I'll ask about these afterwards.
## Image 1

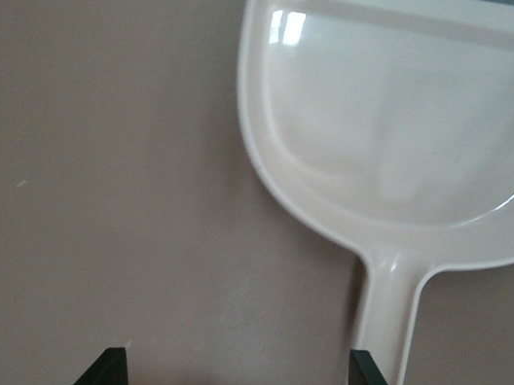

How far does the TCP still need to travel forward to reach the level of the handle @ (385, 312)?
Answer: 7.3 centimetres
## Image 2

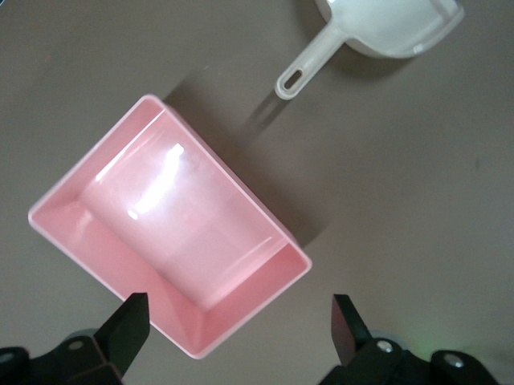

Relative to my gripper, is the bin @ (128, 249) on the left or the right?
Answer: left
